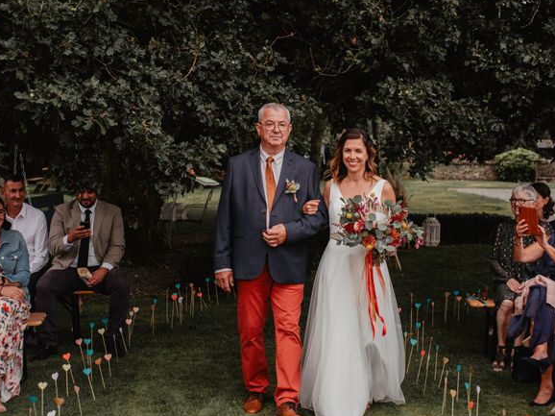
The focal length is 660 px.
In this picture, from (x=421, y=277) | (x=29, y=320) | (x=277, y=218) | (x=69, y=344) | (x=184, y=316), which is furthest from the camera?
(x=421, y=277)

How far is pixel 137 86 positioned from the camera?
521 centimetres

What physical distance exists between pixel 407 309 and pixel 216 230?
171 inches

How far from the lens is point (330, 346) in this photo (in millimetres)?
4721

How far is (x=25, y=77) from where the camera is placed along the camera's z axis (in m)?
4.75

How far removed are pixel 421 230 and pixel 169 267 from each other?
7037 millimetres

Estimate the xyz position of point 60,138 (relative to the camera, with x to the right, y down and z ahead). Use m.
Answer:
(-1.71, -0.54, 5.20)

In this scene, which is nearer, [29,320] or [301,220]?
[301,220]

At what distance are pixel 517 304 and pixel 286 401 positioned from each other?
2.26 meters

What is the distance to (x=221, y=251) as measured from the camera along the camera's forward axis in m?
4.82

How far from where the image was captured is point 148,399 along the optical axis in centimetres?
528

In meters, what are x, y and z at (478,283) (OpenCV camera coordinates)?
(3.13, 1.18, 10.25)

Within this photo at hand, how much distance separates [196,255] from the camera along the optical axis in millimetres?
9925

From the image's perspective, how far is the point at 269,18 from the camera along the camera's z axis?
6769mm

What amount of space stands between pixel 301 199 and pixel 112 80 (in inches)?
69.2

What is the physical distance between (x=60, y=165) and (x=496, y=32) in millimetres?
4081

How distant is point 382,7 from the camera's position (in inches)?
232

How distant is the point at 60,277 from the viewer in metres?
6.56

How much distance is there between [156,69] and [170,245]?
25.5 feet

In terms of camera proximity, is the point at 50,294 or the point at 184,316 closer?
the point at 50,294

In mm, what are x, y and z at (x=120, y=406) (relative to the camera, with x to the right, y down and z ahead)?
(-1217, 1541, 5113)

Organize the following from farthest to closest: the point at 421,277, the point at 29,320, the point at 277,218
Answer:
the point at 421,277, the point at 29,320, the point at 277,218
